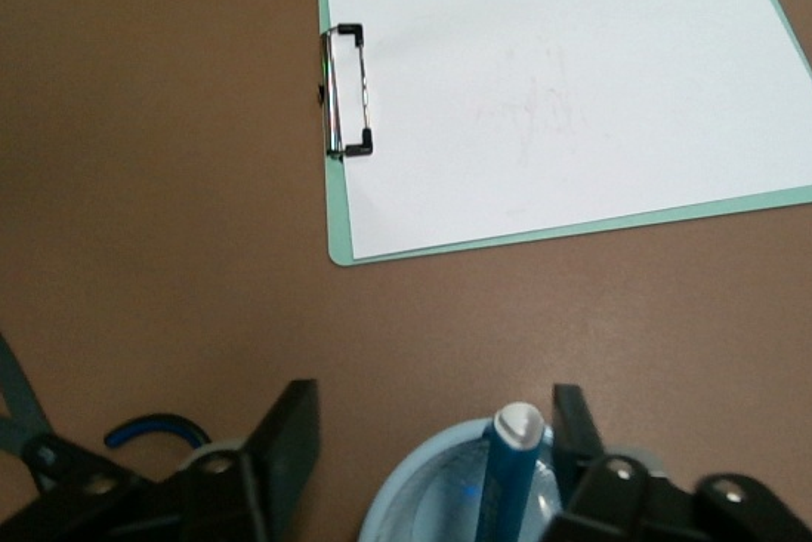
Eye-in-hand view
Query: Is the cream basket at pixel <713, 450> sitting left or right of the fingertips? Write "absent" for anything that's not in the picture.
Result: absent
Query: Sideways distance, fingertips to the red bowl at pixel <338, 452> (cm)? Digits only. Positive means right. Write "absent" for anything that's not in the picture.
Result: absent
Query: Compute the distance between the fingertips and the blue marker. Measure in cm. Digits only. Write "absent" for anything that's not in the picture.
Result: 2.9
